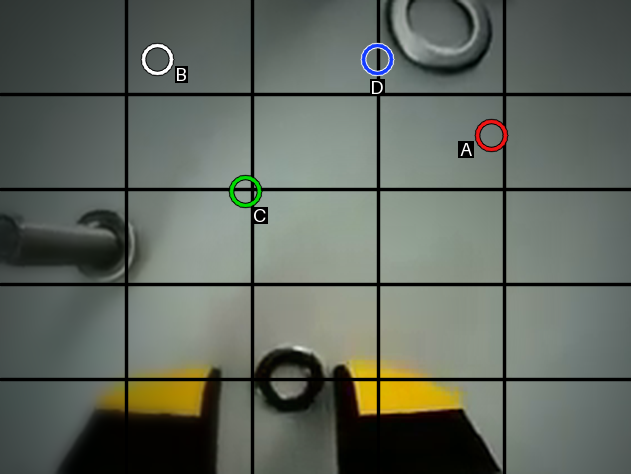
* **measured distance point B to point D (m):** 0.07
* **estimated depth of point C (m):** 0.13
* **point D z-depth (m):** 0.14
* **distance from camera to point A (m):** 0.14
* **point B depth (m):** 0.13
